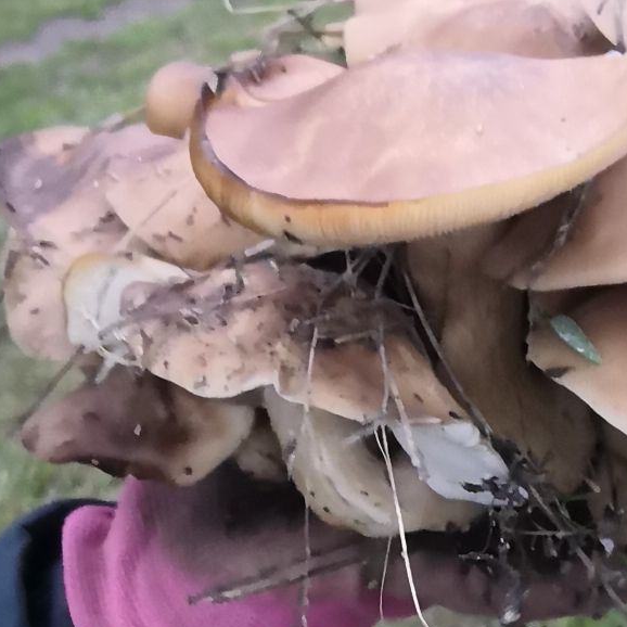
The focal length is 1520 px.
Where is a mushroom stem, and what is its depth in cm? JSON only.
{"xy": [497, 356], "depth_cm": 34.9}
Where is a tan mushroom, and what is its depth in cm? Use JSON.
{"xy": [421, 141], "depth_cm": 28.4}
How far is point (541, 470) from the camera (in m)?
0.359
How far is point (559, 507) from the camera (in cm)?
36.3
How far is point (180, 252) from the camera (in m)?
0.347
